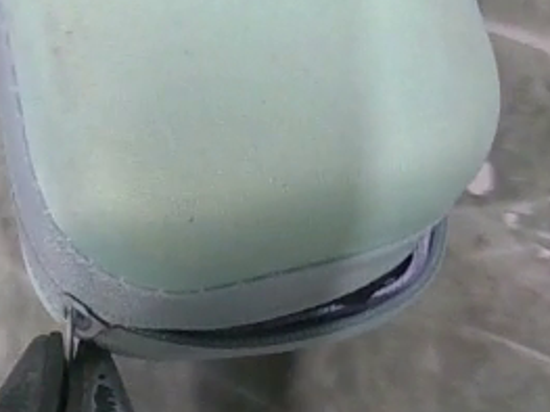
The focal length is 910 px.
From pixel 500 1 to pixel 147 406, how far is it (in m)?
0.100

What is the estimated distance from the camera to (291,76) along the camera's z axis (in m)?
0.119

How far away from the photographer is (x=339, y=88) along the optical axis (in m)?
0.120

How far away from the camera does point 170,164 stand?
114 millimetres

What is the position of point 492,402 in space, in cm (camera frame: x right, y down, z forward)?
(3.6, 3.4, 16.0)

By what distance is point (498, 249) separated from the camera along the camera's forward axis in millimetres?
166

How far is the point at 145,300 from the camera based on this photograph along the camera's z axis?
0.120 meters

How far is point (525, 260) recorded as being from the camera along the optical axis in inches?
6.48

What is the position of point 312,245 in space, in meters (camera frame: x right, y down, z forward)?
(0.004, 0.005, 0.119)

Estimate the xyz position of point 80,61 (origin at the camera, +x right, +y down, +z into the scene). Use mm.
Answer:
(-25, -19, 116)

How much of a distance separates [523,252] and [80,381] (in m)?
0.084

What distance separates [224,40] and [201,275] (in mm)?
31

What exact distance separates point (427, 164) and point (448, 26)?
0.79 inches

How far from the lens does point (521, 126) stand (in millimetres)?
170

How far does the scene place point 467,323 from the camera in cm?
16.4

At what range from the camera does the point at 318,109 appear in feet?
0.388

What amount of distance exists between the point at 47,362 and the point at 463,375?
7.5cm

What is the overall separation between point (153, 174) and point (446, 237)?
0.071 m
